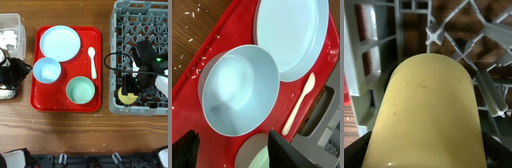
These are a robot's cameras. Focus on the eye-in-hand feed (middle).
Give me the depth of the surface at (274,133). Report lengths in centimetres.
9

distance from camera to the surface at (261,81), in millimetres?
241

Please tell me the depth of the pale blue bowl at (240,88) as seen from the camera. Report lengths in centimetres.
24

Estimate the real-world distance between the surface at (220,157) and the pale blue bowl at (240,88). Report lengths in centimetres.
13

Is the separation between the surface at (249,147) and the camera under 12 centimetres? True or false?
false

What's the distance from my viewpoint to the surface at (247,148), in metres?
0.26

